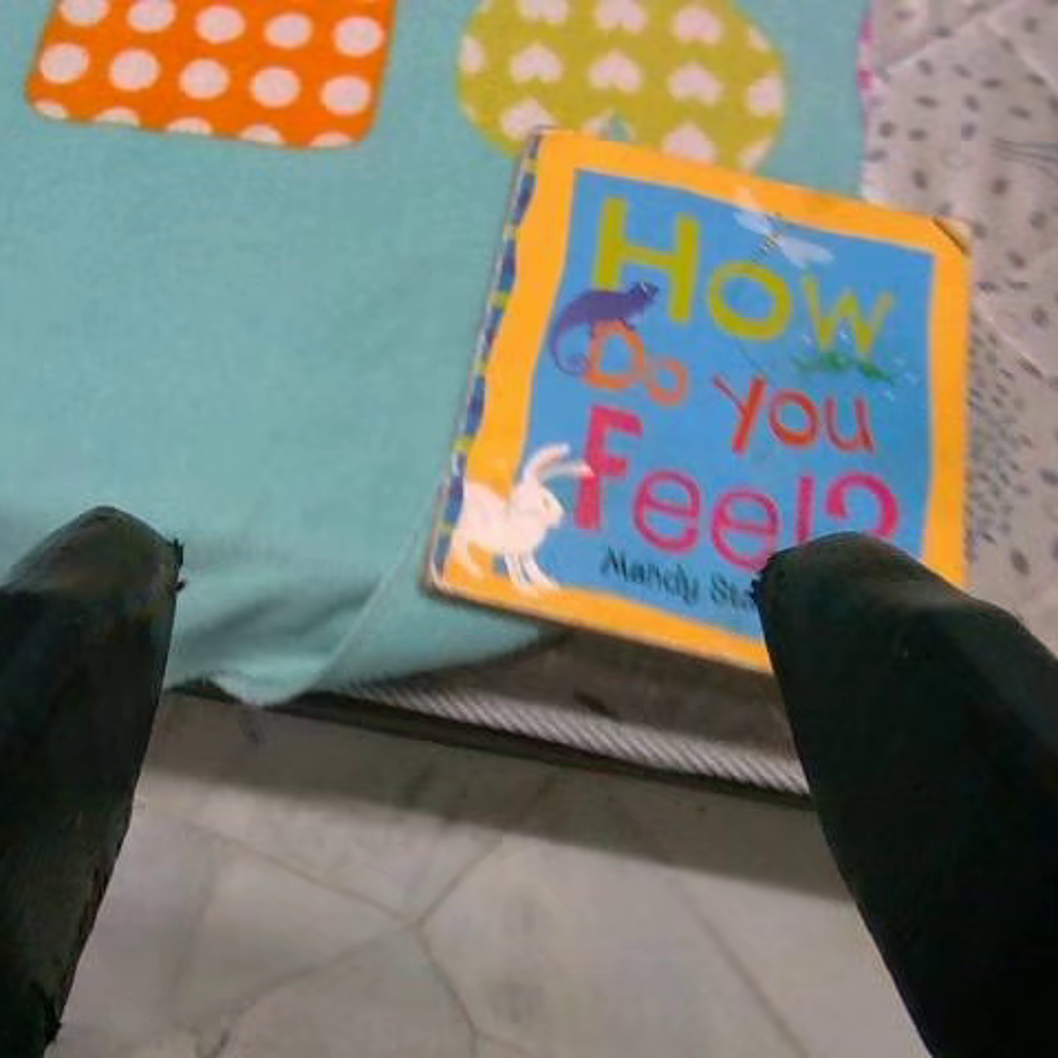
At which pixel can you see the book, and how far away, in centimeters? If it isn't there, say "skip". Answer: (719,395), 26cm
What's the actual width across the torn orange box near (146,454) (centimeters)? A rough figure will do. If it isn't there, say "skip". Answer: skip
